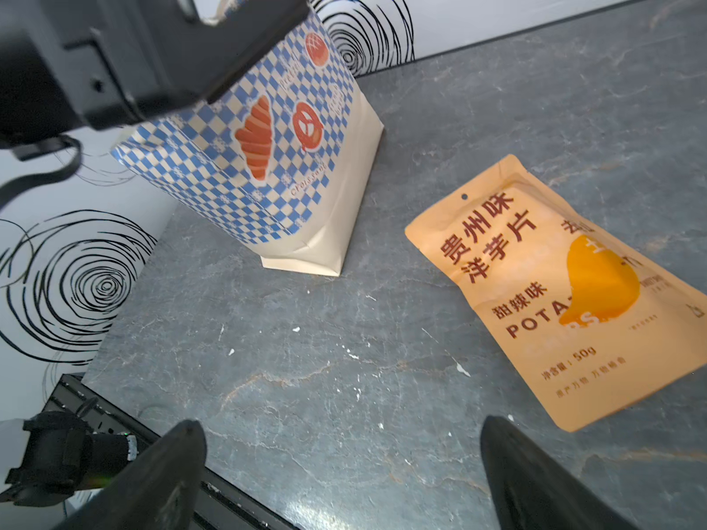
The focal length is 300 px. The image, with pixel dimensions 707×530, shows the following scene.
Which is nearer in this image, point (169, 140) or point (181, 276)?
point (169, 140)

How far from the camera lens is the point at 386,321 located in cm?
37.0

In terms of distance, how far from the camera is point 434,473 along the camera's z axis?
0.937 feet

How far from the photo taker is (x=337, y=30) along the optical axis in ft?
2.02

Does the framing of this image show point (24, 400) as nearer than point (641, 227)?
No

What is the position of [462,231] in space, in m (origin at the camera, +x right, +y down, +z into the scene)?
(0.120, -0.035, 0.337)

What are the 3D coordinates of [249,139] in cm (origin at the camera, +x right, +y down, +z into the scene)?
(-10.1, -11.3, 28.1)

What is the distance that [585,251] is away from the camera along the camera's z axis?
277 millimetres

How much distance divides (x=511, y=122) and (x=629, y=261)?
240mm

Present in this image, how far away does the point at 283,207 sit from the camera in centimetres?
33.5

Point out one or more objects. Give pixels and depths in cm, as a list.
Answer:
- paper bag [248, 160]: 29.0 cm
- orange-tan pouch [570, 294]: 27.3 cm

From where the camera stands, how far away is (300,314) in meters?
0.43

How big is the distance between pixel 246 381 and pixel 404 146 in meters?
0.42

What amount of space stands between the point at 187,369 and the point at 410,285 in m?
0.38

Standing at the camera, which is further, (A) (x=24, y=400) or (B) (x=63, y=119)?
(A) (x=24, y=400)

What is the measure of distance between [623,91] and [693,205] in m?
0.17

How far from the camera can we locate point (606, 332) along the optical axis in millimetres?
242

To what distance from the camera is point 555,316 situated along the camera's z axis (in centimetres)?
27.3
